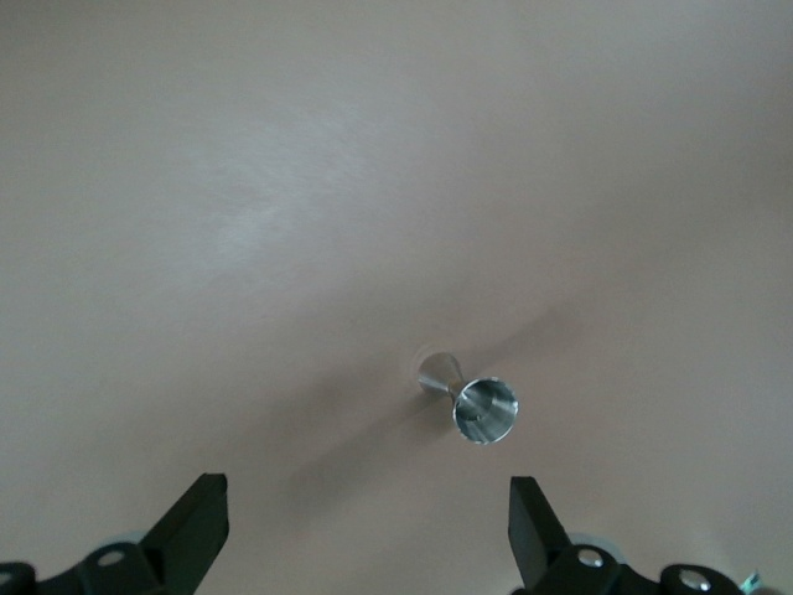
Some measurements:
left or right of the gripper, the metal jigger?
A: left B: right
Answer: B
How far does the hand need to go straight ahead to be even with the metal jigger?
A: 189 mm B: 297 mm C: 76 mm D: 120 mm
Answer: A
